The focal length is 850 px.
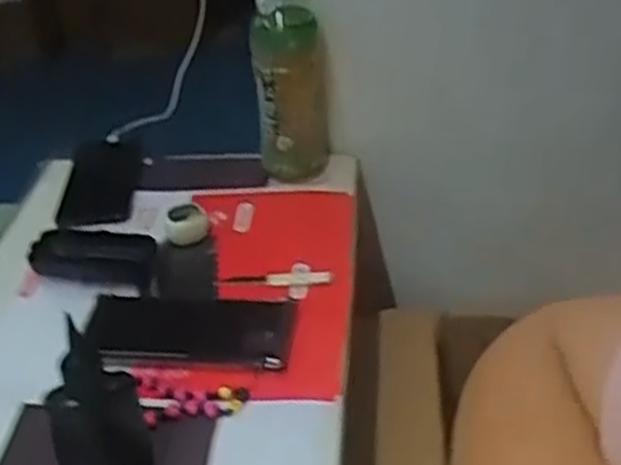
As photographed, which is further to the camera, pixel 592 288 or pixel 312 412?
pixel 592 288

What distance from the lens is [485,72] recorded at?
51.6cm

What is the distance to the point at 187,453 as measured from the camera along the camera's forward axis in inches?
22.53

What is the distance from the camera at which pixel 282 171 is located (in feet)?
2.81

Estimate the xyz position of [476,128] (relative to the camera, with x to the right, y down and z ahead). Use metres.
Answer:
(0.117, -0.073, 0.604)

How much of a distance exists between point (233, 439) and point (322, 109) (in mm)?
390

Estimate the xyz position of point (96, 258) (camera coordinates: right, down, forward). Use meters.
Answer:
(-0.185, 0.022, 0.734)

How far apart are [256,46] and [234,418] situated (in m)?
0.35

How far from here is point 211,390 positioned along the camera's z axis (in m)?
0.61

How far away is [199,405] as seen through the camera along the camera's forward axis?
1.974 ft

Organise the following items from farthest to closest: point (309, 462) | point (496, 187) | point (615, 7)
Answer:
point (496, 187) → point (309, 462) → point (615, 7)

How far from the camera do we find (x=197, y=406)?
23.67 inches

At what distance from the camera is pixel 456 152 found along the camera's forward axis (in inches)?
25.85

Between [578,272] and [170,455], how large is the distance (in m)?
0.44

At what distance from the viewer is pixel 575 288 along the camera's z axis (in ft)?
2.79

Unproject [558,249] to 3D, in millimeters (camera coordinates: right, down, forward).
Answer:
(225, 16, 785)

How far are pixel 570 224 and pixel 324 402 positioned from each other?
28.4 cm

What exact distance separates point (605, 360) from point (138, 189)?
589 millimetres

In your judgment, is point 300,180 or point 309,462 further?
point 300,180

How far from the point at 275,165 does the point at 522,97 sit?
0.35 metres

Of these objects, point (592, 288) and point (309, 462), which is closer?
point (309, 462)

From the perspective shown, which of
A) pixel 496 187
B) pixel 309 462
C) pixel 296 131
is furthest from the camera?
pixel 296 131

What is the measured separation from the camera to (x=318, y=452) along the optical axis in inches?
22.74
